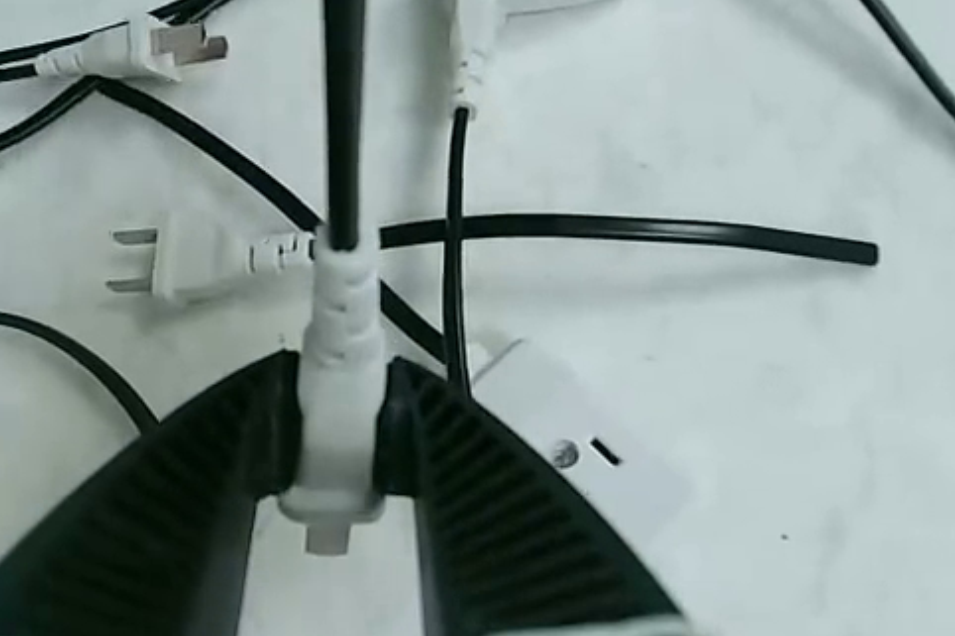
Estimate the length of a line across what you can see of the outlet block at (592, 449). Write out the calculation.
Real size ≈ 4.5 cm
Endpoints: (493, 357), (667, 519)
Apparent size = √((667 - 493)² + (519 - 357)²) = 238 px
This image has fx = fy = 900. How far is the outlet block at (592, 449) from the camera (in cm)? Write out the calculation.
Depth = focal length · real size / apparent size = 900 · 4.5 / 238 = 17.0 cm
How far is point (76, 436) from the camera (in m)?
0.22
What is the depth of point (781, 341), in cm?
19.5
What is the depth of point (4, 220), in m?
0.25
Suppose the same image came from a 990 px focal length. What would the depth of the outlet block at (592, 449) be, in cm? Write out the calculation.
Depth = focal length · real size / apparent size = 990 · 4.5 / 238 = 18.7 cm
